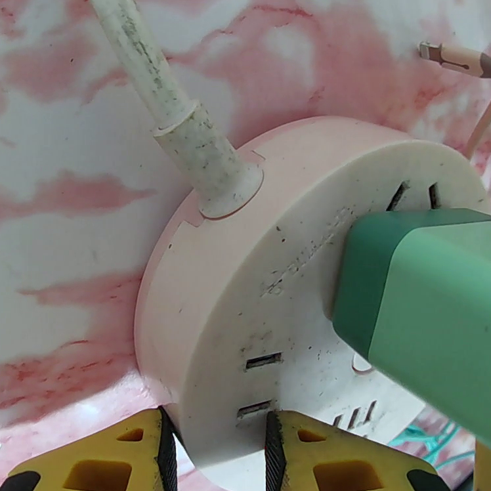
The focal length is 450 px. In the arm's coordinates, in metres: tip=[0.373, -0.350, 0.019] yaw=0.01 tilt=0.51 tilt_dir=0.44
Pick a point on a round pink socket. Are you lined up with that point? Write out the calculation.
Round pink socket: at (238, 279)
Where the gripper would land: (195, 414)
Offset right in the image ≈ 0.001 m
Offset up in the image ≈ 0.038 m
Image right, in the arm's axes = (cos(yaw), sin(yaw)) = (cos(0.01), sin(0.01)) = (1.000, 0.010)
Image up, in the arm's axes = (-sin(yaw), cos(yaw)) = (-0.010, 1.000)
Move = offset right × image right + offset up × image up = 0.001 × (1.000, 0.010) + 0.038 × (-0.010, 1.000) = (0.001, 0.038) m
New position = tip + move = (0.373, -0.350) + (0.001, 0.038) = (0.374, -0.312) m
Length of the move = √(0.001² + 0.038²) = 0.038 m
Lined up (within 0.02 m)? 0.038 ≥ 0.02, so no
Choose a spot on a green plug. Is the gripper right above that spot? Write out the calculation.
Green plug: at (468, 319)
Where the gripper would land: (195, 414)
Offset right in the image ≈ 0.024 m
Offset up in the image ≈ 0.038 m
Image right, in the arm's axes = (cos(yaw), sin(yaw)) = (cos(0.01), sin(0.01)) = (1.000, 0.010)
Image up, in the arm's axes = (-sin(yaw), cos(yaw)) = (-0.010, 1.000)
Move = offset right × image right + offset up × image up = 0.024 × (1.000, 0.010) + 0.038 × (-0.010, 1.000) = (0.024, 0.038) m
New position = tip + move = (0.373, -0.350) + (0.024, 0.038) = (0.397, -0.312) m
Length of the move = √(0.024² + 0.038²) = 0.045 m
Lined up (within 0.02 m)? 0.045 ≥ 0.02, so no
